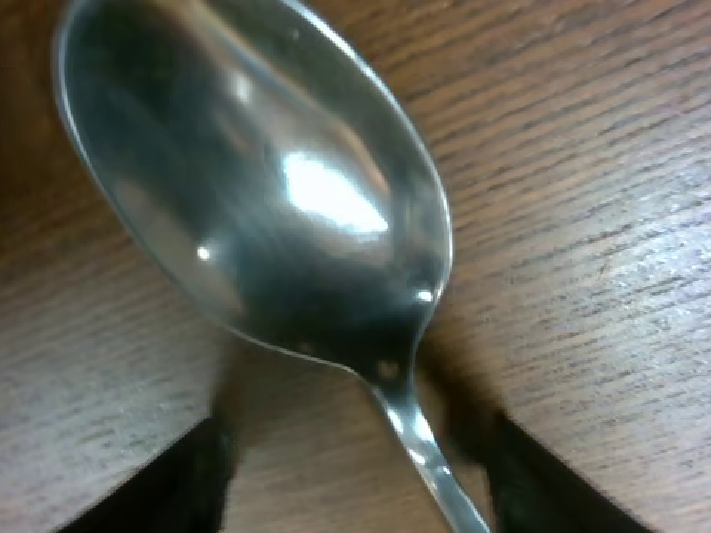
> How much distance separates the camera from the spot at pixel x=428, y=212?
approx. 76 mm
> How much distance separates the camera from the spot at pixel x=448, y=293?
approx. 84 mm
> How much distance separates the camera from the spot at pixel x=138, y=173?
approx. 76 mm
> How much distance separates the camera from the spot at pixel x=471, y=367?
approx. 90 mm
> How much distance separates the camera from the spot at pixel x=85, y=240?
approx. 82 mm
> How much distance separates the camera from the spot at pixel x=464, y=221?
approx. 79 mm
